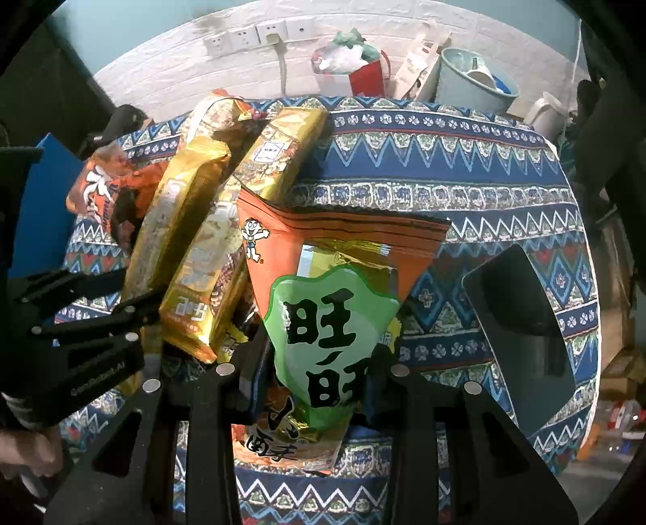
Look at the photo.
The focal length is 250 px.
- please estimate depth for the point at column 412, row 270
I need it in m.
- Approximately 0.080 m.
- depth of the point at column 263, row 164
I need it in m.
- Approximately 0.160 m.
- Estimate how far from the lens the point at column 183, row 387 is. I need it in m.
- Approximately 0.070 m.
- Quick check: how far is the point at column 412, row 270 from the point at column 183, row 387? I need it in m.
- Approximately 0.090 m.
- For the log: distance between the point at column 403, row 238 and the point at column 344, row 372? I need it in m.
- Approximately 0.051 m.
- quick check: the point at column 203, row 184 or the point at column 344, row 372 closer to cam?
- The point at column 344, row 372.
